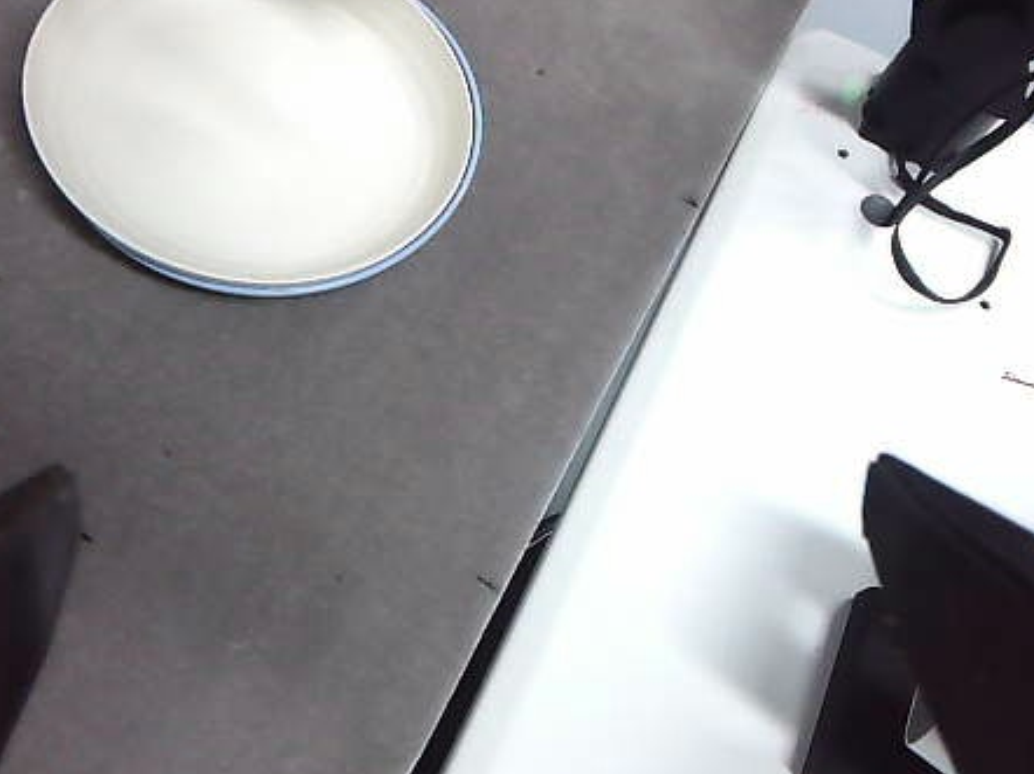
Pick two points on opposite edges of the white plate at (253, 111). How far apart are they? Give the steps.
Real size: about 21.3 cm
Edges: (54, 1), (440, 221)
Size in pixels = sqrt((440 - 54)^2 + (221 - 1)^2) = 444 px
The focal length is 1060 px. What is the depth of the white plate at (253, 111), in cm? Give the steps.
Distance = focal length * real size / size in pixels = 1060 * 21.3 / 444 = 50.9 cm
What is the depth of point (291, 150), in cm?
51.2
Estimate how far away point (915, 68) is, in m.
0.527
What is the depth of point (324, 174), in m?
0.508
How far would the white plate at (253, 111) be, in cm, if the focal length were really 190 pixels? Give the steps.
Distance = focal length * real size / size in pixels = 190 * 21.3 / 444 = 9.1 cm
